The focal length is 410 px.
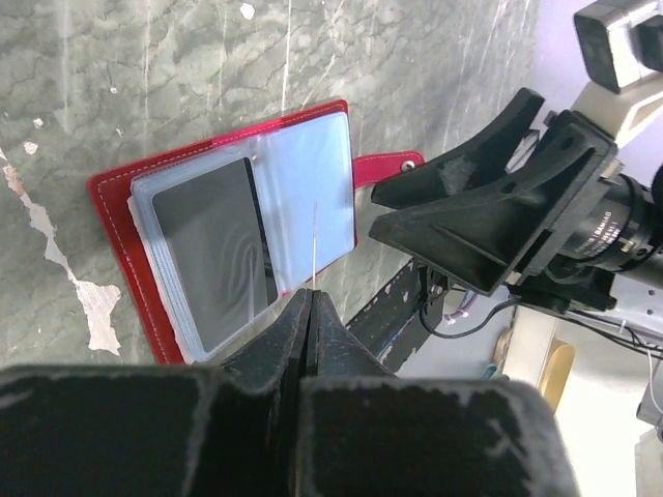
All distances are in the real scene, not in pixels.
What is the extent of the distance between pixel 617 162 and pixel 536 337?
74.0 cm

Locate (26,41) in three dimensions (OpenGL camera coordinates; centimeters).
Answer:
(-9.7, 6.7, -12.8)

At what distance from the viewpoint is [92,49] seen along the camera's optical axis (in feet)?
0.47

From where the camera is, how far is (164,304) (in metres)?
0.18

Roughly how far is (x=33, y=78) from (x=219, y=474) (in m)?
0.15

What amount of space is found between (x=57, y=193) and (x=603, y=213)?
263 millimetres

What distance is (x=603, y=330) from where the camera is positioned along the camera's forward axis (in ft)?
2.21

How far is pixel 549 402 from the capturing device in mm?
900

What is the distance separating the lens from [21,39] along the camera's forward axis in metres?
0.13

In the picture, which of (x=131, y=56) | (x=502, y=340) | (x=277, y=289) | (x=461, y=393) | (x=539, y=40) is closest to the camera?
(x=461, y=393)

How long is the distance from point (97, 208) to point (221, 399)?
144mm

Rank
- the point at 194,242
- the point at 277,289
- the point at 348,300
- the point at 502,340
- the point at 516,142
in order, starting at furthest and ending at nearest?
the point at 502,340
the point at 348,300
the point at 516,142
the point at 277,289
the point at 194,242

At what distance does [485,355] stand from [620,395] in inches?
17.74

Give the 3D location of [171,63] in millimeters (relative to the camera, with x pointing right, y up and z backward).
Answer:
(-66, 77, -166)

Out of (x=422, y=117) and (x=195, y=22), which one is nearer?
(x=195, y=22)

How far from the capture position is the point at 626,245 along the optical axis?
9.13 inches

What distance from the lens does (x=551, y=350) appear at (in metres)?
0.85

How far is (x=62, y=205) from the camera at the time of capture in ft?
0.48

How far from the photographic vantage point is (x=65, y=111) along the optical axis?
141 mm

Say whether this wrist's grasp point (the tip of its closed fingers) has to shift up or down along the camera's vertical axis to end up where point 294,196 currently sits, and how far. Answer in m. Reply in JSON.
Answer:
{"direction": "up", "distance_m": 0.050}

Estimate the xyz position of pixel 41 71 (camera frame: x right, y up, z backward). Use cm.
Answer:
(-9.6, 6.0, -13.3)

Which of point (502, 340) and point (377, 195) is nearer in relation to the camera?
point (377, 195)

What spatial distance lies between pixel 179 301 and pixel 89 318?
0.04 meters

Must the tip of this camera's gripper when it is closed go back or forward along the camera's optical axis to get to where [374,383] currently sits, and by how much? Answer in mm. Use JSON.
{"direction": "back", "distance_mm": 115}

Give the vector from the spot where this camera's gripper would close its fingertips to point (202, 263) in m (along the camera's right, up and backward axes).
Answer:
(-0.061, 0.013, -0.040)

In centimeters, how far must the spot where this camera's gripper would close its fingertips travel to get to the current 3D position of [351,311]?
18.1

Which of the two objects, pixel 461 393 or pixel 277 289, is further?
pixel 277 289
